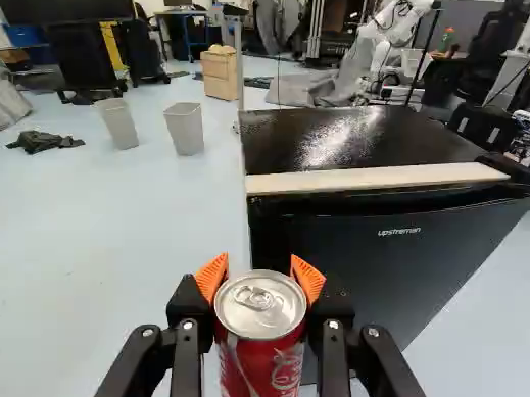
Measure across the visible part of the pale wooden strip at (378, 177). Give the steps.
Real size ≈ 42.6 cm
Opposite edges: (246, 185), (500, 171)
Size in the image = sqrt((500 - 246)^2 + (185 - 171)^2) = 254 px
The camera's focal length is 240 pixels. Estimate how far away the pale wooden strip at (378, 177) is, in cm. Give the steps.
Distance = focal length * real size / size in the image = 240 * 42.6 / 254 = 40.3 cm
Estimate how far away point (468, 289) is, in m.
1.168
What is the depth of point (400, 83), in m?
2.197
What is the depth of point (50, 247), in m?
1.373
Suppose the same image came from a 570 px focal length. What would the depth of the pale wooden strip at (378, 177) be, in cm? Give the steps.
Distance = focal length * real size / size in the image = 570 * 42.6 / 254 = 95.6 cm
